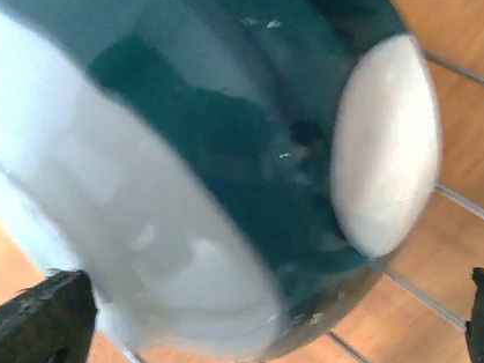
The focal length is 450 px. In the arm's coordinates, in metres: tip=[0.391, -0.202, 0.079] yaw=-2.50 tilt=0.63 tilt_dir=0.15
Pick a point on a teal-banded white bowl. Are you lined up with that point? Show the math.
Teal-banded white bowl: at (199, 131)
Going straight down, the gripper lands at: (389, 212)
Offset right in the picture ≈ -0.004 m
Offset up in the picture ≈ 0.038 m
Picture right, in the arm's axes = (cos(yaw), sin(yaw)) = (cos(-2.50), sin(-2.50)) = (-0.801, -0.598)
Picture up, in the arm's axes = (-sin(yaw), cos(yaw)) = (0.598, -0.801)
Move = offset right · picture right + offset up · picture up = -0.004 · (-0.801, -0.598) + 0.038 · (0.598, -0.801) = (0.026, -0.028) m
Goal = tip + move = (0.391, -0.202) + (0.026, -0.028) = (0.417, -0.230) m
Distance to move = √(0.026² + (-0.028)²) = 0.038 m
Lined up (within 0.02 m)? 0.038 ≥ 0.02, so no
